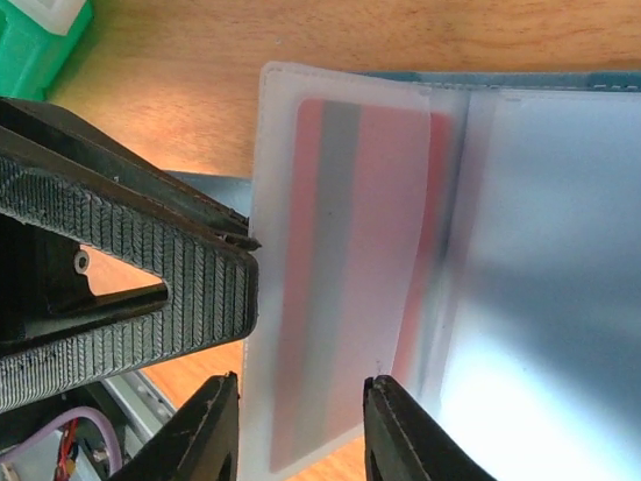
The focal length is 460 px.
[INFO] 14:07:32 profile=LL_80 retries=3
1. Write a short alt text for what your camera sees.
Black grippers around a clear-sleeved holder on wood
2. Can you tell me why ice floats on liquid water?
Ice floats because it is less dense than liquid water.
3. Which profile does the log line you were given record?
The log line records the profile as LL_80.
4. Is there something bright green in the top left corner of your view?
Yes, part of a bright green object shows in the top left corner.
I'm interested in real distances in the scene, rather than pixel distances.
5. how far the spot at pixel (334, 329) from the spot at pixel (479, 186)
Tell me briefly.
54 millimetres or so.
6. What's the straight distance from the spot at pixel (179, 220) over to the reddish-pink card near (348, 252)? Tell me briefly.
Best guess: 46 millimetres.
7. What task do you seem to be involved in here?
Handling a card in a clear sleeve
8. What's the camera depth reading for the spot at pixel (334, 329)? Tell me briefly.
115 millimetres from the camera.
